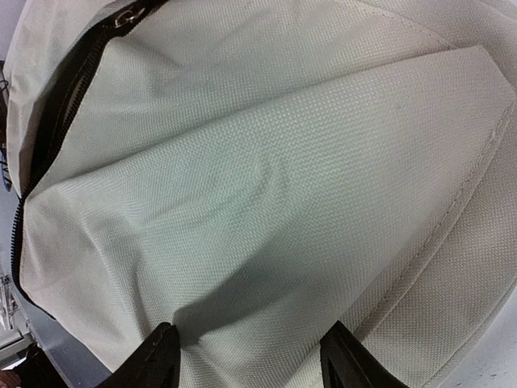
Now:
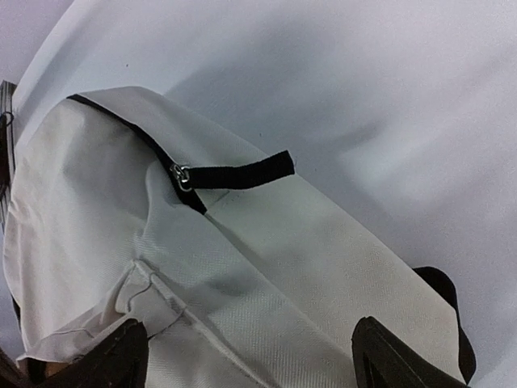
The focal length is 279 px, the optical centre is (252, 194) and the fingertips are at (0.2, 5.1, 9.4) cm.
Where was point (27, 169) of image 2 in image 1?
[28, 36]
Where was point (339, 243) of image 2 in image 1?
out of view
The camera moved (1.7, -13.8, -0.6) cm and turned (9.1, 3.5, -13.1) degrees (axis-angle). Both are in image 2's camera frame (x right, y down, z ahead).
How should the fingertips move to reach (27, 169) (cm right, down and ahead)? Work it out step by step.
Match in image 1: (28, 36)
Lens distortion: too large to triangulate
Depth ≈ 18.4 cm
Right of the camera ≈ -19.2 cm
Down from the camera ≈ -2.2 cm
Offset = (right, down, depth) − fingertips = (-19.2, -2.2, 18.4) − (0.2, 5.1, 9.4) = (-19.4, -7.3, 9.0) cm
Between the fingers? no
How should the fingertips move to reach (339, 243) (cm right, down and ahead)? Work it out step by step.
Match in image 1: out of view, so can't triangulate
Depth ≈ 13.6 cm
Right of the camera ≈ 4.4 cm
Down from the camera ≈ 2.5 cm
Offset = (right, down, depth) − fingertips = (4.4, 2.5, 13.6) − (0.2, 5.1, 9.4) = (4.2, -2.6, 4.2) cm
Between the fingers? no
